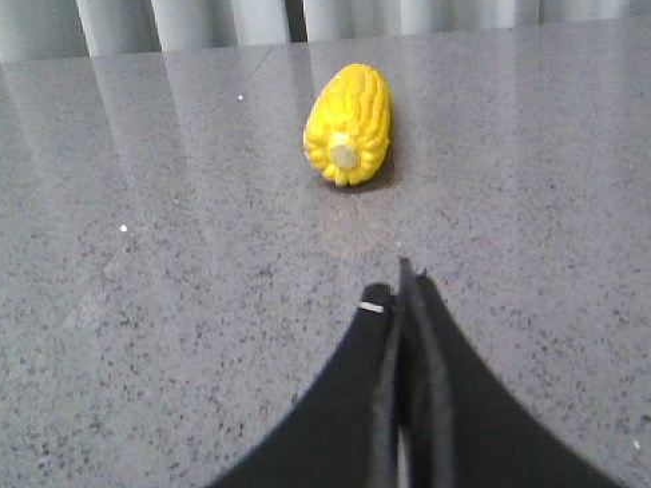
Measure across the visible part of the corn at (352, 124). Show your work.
Physical size ≈ 4.9 cm
Opposite edges: (307, 121), (388, 127)
Size in the image = √((388 − 307)² + (127 − 121)²) = 81 px
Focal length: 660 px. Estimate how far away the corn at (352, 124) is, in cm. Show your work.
Depth = focal length × physical size ÷ size in the image = 660 × 4.9 ÷ 81 = 39.9 cm
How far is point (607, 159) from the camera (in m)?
0.405
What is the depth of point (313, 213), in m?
0.370
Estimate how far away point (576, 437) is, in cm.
21.3
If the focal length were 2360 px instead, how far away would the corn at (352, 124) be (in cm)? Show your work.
Depth = focal length × physical size ÷ size in the image = 2360 × 4.9 ÷ 81 = 142.8 cm
